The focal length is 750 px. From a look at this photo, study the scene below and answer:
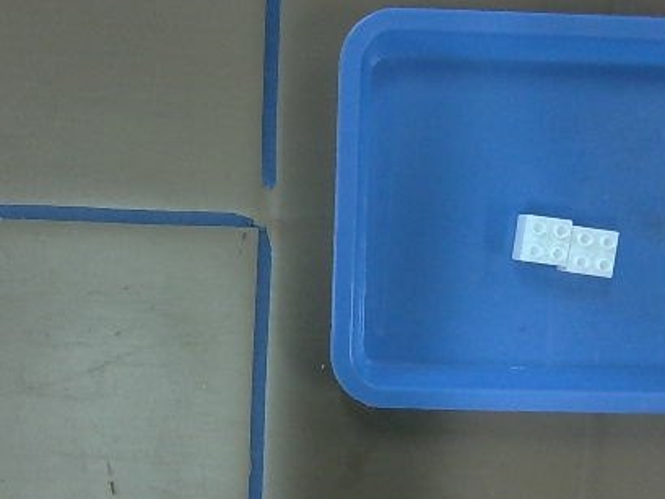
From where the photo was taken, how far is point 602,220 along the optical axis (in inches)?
21.68

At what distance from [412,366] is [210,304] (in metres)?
0.15

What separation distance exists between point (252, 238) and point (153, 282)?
0.08 metres

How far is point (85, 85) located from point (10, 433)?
0.25 m

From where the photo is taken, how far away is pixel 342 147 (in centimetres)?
50.3

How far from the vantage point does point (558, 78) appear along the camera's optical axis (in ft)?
1.78

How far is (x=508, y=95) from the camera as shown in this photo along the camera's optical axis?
1.776ft

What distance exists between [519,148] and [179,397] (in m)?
0.30

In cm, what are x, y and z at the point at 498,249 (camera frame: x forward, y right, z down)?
(54.6, 11.8, 0.0)

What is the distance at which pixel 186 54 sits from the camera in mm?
524

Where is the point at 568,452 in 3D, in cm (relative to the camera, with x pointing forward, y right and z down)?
(55.7, 17.1, 14.8)

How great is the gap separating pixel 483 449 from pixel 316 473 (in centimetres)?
12.3

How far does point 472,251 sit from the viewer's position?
0.54 meters

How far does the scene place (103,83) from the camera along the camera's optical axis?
521 mm

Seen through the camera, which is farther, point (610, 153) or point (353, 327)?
point (610, 153)

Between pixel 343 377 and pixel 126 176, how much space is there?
20.7 cm

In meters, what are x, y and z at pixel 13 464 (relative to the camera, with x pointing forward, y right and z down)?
(0.527, -0.228, 0.154)

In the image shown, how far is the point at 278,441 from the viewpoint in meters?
0.54

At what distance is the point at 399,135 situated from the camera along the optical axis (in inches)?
21.12
